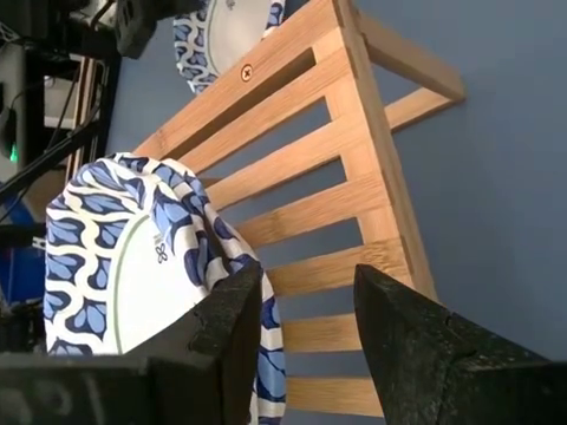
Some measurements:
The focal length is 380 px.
- Need to know how much deeper the spot at pixel (x=310, y=177) is than the spot at pixel (x=191, y=331). Roughly is fine.
- 31 cm
- Camera-to-spot at pixel (x=27, y=174) range? Roughly is fine.
- 65 cm
- Which one is deeper in the image, the spot at pixel (x=118, y=287) or the spot at pixel (x=507, y=72)?
- the spot at pixel (x=507, y=72)
- The spot at pixel (x=262, y=67) — depth? Roughly is fine.
- 19 cm
- Find the distance between the spot at pixel (x=527, y=230) and the camera. Roughly is fine.
- 26 cm
